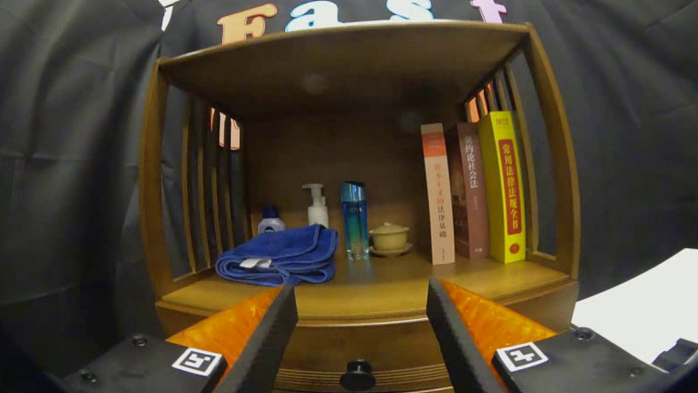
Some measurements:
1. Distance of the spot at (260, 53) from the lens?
That's 38.0cm.
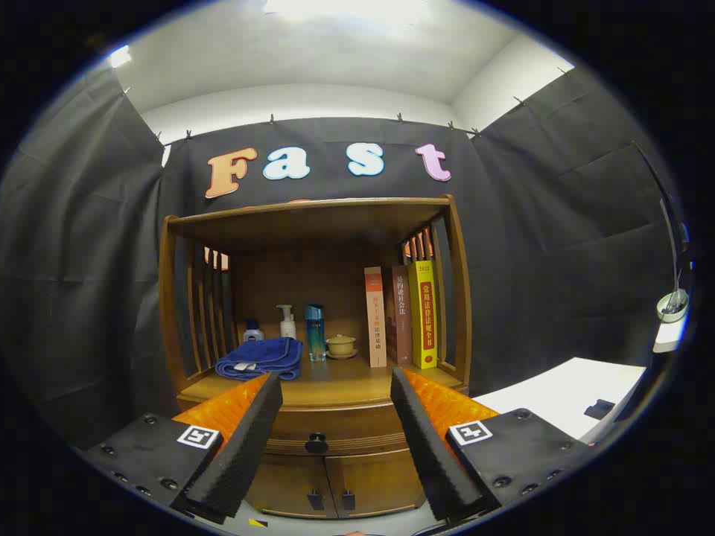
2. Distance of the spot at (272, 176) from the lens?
That's 121.0cm.
